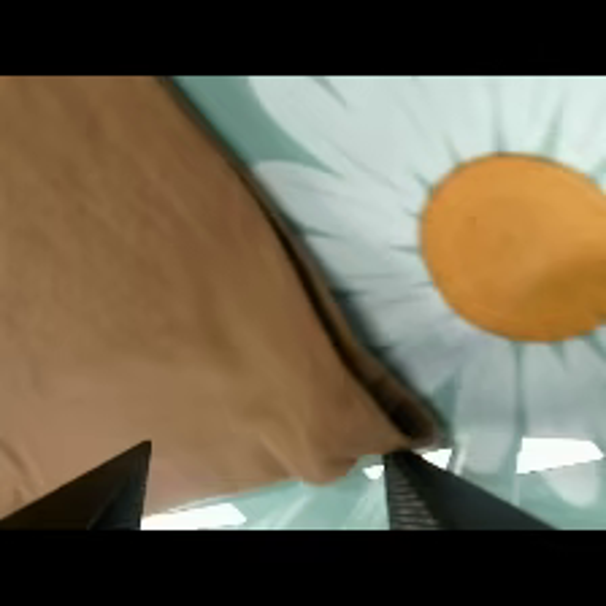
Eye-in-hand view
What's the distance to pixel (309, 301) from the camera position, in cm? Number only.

15.9

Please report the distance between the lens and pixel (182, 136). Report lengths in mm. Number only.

150

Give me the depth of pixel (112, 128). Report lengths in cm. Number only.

16.0

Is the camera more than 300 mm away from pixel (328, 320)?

Nope

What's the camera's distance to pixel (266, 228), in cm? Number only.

15.4

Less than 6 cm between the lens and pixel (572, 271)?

Nope

